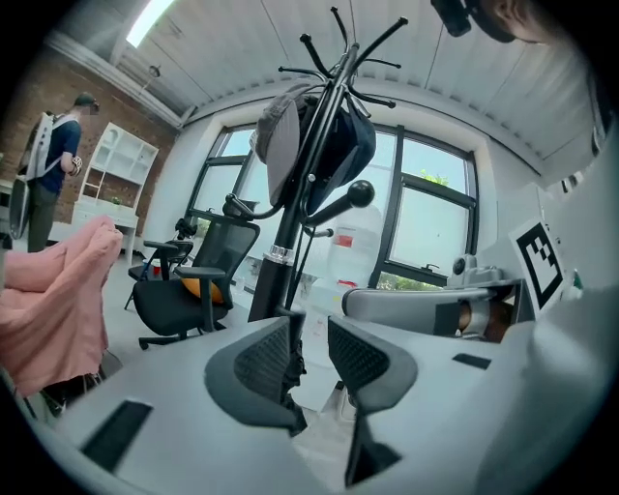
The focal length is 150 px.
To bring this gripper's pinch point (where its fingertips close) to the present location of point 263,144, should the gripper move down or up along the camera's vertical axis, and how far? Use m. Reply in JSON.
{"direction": "up", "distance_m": 0.204}

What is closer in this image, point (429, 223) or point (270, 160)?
point (270, 160)

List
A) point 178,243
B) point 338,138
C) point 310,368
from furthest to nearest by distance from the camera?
1. point 178,243
2. point 310,368
3. point 338,138

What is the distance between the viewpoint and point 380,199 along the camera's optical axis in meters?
1.216

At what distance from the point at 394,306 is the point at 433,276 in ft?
4.705

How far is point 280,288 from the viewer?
20.2 cm

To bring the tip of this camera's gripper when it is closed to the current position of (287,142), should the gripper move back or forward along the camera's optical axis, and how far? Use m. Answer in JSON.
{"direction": "forward", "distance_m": 0.051}

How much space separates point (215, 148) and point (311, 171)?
267.9 centimetres

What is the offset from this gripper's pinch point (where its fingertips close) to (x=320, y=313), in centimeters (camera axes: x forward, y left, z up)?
(56.7, -4.8, -27.4)

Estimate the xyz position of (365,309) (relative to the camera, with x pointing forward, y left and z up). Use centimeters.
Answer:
(9.7, -4.0, -4.6)

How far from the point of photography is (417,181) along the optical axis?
1.113 m

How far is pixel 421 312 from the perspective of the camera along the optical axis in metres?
0.071

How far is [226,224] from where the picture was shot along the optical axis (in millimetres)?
1003

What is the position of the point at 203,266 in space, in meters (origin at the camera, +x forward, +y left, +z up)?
(0.911, 0.757, -0.139)

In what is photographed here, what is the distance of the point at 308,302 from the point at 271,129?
69.3 cm

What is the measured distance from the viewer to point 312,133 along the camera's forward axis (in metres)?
0.208

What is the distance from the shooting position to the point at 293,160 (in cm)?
15.8

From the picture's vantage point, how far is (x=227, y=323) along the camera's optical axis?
1.118 metres

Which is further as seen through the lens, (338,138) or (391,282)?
(391,282)

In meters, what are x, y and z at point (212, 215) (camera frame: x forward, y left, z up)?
(1.690, 1.270, 0.421)

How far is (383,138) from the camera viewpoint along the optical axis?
127.4cm

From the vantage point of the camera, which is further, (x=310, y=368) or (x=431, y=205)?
(x=431, y=205)

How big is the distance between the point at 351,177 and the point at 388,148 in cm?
154.8

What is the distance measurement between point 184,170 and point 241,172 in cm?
99.0

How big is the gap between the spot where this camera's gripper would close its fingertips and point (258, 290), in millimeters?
125

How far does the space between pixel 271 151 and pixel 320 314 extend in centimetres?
69.1

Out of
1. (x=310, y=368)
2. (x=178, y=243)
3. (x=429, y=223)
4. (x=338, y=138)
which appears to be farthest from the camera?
(x=429, y=223)
